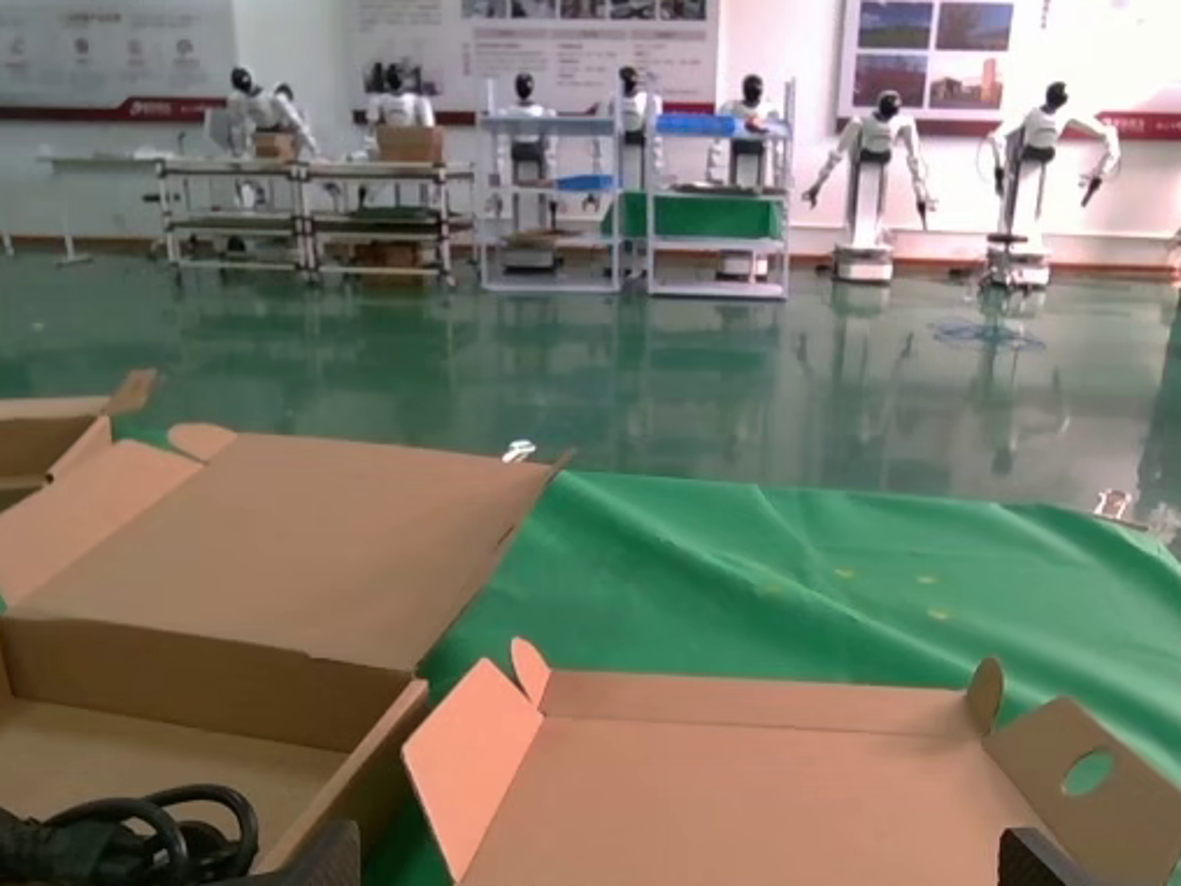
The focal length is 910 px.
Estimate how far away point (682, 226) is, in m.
5.58
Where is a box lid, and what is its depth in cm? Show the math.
Location: (345, 552)
Endpoints: (9, 509), (491, 569)
Size in pixels = √((491 - 9)² + (569 - 509)²) = 486 px
True size ≈ 28.3 cm
Depth = focal length · true size / size in pixels = 910 · 28.3 / 486 = 53.0 cm
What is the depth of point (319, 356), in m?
4.40
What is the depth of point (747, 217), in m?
5.53
